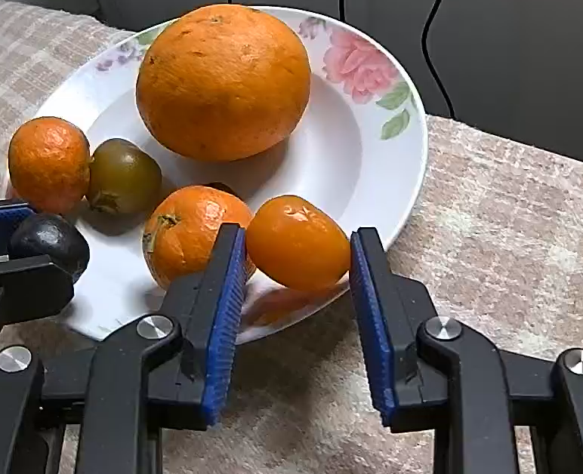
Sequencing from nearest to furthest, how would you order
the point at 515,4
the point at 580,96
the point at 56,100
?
the point at 56,100 → the point at 515,4 → the point at 580,96

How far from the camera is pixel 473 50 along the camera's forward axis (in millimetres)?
304

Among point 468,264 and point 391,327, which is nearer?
point 391,327

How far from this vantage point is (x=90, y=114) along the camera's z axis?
0.208 m

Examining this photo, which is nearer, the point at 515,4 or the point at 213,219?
the point at 213,219

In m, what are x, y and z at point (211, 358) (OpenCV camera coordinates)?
(-0.014, 0.022, 0.081)

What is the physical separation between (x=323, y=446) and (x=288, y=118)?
0.118 m

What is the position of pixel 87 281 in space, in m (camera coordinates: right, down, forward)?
(-0.073, 0.019, 0.158)

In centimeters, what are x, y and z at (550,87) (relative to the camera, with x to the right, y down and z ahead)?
(19.1, -9.9, 29.0)

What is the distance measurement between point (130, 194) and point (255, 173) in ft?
0.175

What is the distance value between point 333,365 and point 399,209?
57 millimetres

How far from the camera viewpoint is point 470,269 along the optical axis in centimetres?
16.5

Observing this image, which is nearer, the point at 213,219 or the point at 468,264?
the point at 213,219

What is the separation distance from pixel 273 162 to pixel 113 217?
0.239 feet

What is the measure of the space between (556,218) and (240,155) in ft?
0.427

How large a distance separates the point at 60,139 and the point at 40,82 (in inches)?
5.98

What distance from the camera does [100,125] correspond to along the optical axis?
0.209m

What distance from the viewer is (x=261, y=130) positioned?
16.6 centimetres

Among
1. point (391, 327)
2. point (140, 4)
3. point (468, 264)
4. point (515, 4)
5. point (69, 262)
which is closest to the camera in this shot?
point (391, 327)

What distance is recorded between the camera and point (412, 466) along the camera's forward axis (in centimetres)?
13.2

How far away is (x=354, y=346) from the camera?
15.8 centimetres

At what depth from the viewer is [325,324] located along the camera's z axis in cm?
16.3

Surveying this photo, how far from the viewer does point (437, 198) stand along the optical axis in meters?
0.183
